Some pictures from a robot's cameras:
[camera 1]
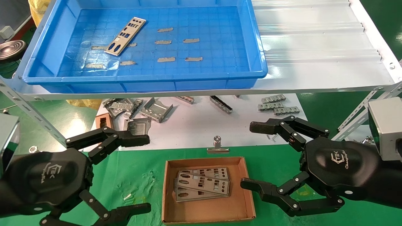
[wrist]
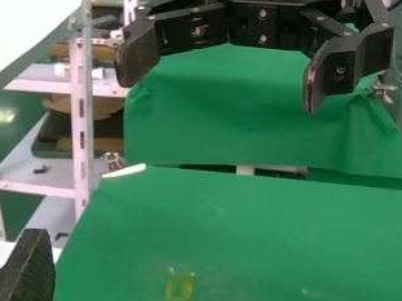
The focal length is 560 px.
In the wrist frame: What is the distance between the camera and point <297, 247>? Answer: 30.8 inches.
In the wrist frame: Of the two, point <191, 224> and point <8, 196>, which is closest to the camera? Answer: Point <191, 224>.
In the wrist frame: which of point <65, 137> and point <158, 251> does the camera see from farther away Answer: Point <65, 137>.
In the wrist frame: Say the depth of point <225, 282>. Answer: 27.8 inches.
